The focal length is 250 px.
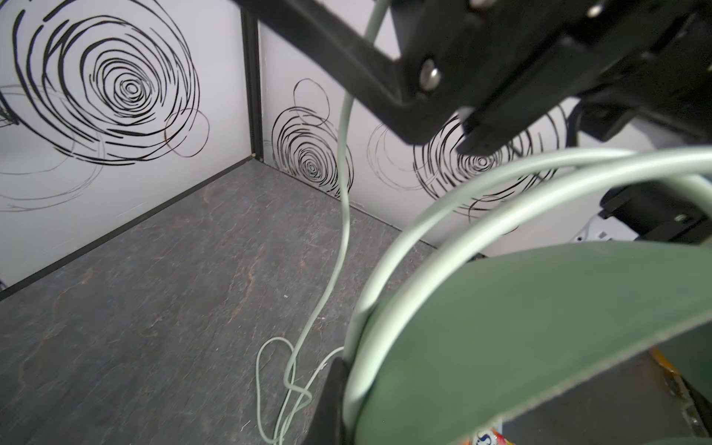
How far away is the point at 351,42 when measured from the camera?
0.07 m

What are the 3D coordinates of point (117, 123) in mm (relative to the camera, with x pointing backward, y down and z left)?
(-502, -195, 478)

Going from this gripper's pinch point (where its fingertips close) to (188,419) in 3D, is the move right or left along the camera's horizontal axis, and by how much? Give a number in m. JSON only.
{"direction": "left", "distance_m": 0.238}

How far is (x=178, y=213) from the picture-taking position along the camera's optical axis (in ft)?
2.00

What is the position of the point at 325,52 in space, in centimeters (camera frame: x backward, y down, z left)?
(-6.7, -4.4, 0.7)

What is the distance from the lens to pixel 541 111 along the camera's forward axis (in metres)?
0.08

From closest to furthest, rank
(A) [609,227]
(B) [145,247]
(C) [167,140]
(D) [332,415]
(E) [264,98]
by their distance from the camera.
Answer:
(D) [332,415] < (A) [609,227] < (B) [145,247] < (C) [167,140] < (E) [264,98]

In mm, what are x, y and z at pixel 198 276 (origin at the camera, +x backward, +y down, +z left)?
(-511, 96, 319)

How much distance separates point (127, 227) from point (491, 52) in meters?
0.76

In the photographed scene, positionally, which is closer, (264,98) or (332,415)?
(332,415)

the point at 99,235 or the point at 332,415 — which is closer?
the point at 332,415

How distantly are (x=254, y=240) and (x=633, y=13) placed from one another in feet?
2.06

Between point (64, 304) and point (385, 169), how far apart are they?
0.71 m

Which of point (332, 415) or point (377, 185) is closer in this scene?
point (332, 415)

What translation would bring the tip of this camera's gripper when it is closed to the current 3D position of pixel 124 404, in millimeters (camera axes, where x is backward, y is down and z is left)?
(-262, 188, 329)

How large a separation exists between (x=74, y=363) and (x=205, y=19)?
2.198ft

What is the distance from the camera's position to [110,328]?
41.6cm

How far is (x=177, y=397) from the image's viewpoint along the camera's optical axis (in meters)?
0.37

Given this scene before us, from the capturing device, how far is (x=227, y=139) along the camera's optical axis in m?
0.76

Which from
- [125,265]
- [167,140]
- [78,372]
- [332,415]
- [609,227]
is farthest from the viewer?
[167,140]

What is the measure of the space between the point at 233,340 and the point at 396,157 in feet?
1.80

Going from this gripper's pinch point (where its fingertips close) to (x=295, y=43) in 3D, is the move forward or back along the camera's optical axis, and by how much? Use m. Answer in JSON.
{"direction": "back", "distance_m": 0.029}

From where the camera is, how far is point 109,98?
475mm

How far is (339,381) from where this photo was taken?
7.8cm

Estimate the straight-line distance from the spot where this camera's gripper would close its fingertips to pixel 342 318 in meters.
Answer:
0.43

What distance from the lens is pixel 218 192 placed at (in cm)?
68.7

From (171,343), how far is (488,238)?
526mm
